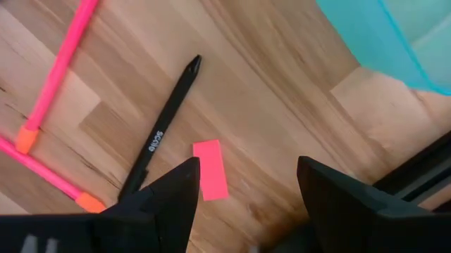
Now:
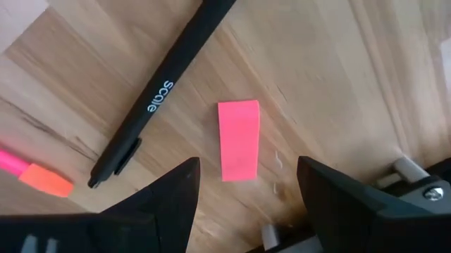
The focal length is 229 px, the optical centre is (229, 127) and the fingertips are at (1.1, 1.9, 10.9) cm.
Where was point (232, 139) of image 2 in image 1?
[205, 167]
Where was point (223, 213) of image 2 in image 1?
[213, 233]
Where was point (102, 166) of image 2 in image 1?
[124, 191]
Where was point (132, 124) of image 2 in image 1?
[141, 159]
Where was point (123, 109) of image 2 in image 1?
[137, 152]
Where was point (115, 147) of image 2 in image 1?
[131, 177]
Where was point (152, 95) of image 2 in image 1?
[151, 140]
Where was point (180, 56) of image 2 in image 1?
[165, 116]
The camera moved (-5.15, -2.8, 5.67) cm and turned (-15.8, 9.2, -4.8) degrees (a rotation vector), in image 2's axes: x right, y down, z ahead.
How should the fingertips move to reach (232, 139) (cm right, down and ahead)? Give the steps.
Same point in image 1: (205, 167)
Lens distortion: small
Without the rotation = (205, 167) rotated by (15.8, -9.2, 4.8) degrees = (166, 100)
Parallax in x = 166 − 232 = -66 px
Pixels from centre = 166 − 229 = -63 px
Depth = (focal length × move right − pixels from centre × move ahead) ÷ parallax = (229 × (-5.15) − (-63) × 5.67) ÷ (-66) = (-1179.35 − (-357.21)) ÷ (-66) = -822.14 ÷ (-66) = 12.5 cm
Right of the camera = (x − centre x) × depth ÷ focal length = (232 − 229) × 12.5 ÷ 229 = 0.2 cm
Down from the camera = (y − centre y) × depth ÷ focal length = (139 − 127) × 12.5 ÷ 229 = 0.7 cm
From the fingertips = (right, down, depth) − fingertips = (0.2, 0.7, 12.5) − (1.1, 1.9, 10.9) = (-0.9, -1.2, 1.6) cm
Between the fingers? no
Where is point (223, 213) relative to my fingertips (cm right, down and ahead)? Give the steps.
Same point in image 1: (213, 233)
Lens distortion: small
Without the rotation = (213, 233) rotated by (15.8, -9.2, 4.8) degrees = (172, 162)
Parallax in x = 172 − 223 = -51 px
Pixels from centre = 172 − 229 = -57 px
Depth = (focal length × move right − pixels from centre × move ahead) ÷ parallax = (229 × (-5.15) − (-57) × 5.67) ÷ (-51) = (-1179.35 − (-323.19)) ÷ (-51) = -856.16 ÷ (-51) = 16.8 cm
Right of the camera = (x − centre x) × depth ÷ focal length = (223 − 229) × 16.8 ÷ 229 = -0.4 cm
Down from the camera = (y − centre y) × depth ÷ focal length = (213 − 127) × 16.8 ÷ 229 = 6.3 cm
From the fingertips = (right, down, depth) − fingertips = (-0.4, 6.3, 16.8) − (1.1, 1.9, 10.9) = (-1.5, 4.4, 5.9) cm
Between the fingers? no
